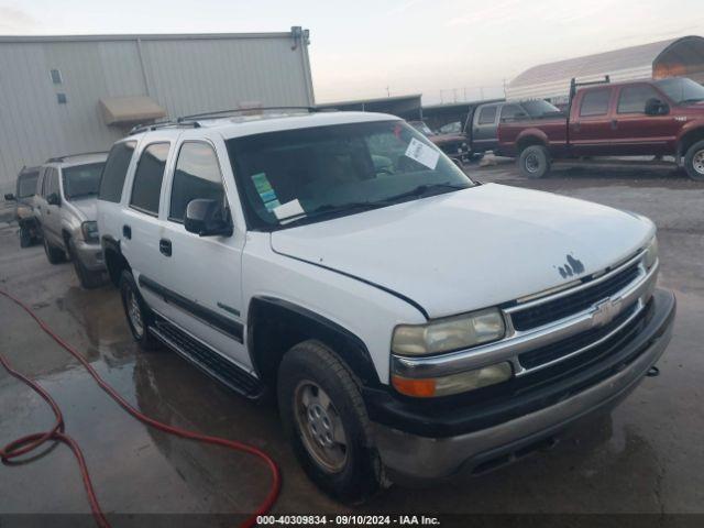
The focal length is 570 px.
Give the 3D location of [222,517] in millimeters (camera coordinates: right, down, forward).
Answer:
(-666, 1307, 2930)

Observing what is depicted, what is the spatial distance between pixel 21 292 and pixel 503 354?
8268 millimetres

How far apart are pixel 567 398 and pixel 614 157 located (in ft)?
38.5

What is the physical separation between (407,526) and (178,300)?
7.33 ft

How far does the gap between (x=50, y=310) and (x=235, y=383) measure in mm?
4930

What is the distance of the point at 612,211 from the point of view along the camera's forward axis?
319cm

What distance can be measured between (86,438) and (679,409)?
12.5 ft

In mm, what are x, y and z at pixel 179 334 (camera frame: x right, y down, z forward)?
(-1298, 535, 4285)

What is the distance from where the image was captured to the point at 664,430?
3.20 m

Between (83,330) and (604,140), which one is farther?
(604,140)

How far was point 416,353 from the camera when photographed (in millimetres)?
2229

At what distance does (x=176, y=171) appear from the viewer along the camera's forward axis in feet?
13.0

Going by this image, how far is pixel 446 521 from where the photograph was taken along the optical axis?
2.71 m

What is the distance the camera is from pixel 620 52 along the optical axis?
32.8 m

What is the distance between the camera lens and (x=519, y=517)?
2.68 metres

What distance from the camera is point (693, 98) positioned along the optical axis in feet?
35.9

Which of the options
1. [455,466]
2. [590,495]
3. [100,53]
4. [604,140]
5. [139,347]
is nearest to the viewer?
[455,466]

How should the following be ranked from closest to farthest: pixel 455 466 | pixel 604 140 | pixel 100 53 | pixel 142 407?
pixel 455 466, pixel 142 407, pixel 604 140, pixel 100 53

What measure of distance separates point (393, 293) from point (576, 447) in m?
1.64

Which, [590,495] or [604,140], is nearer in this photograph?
[590,495]

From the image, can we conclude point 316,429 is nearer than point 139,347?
Yes

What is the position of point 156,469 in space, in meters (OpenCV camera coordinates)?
(-1.18, 1.24, 3.42)

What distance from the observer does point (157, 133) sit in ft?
14.8
